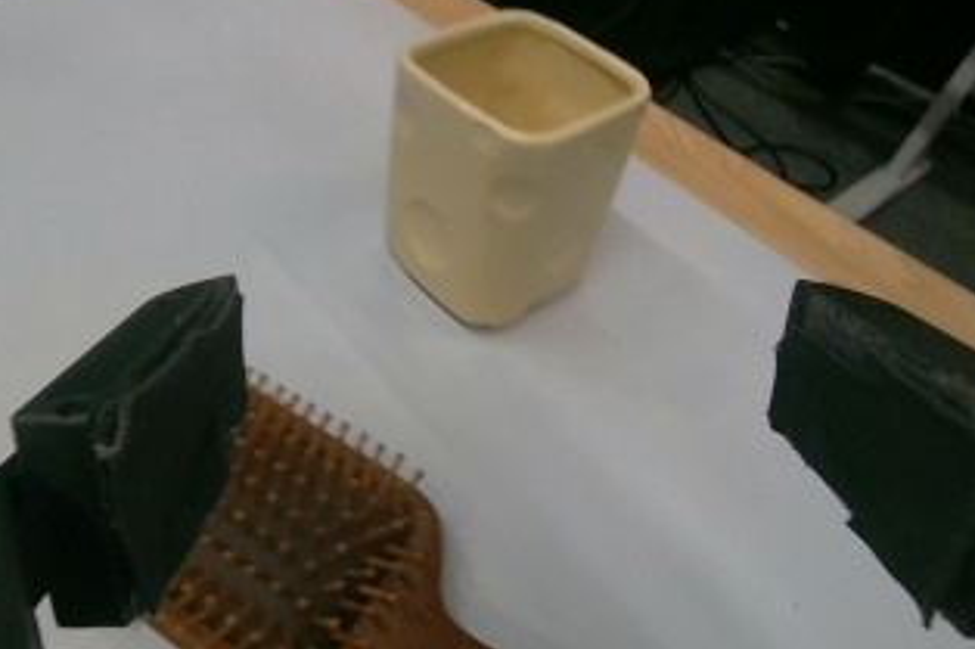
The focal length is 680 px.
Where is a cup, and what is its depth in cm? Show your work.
Location: (520, 100)
Edges: (442, 304), (545, 18)
Span in the image = √((545 − 442)² + (304 − 18)²) = 304 px
Physical span ≈ 13.3 cm
Distance from the camera = focal length × physical span ÷ span in the image = 680 × 13.3 ÷ 304 = 29.8 cm
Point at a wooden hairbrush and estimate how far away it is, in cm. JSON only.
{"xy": [312, 569], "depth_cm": 20.6}
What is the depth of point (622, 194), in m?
0.392
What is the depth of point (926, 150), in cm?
146.7
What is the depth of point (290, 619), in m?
0.199
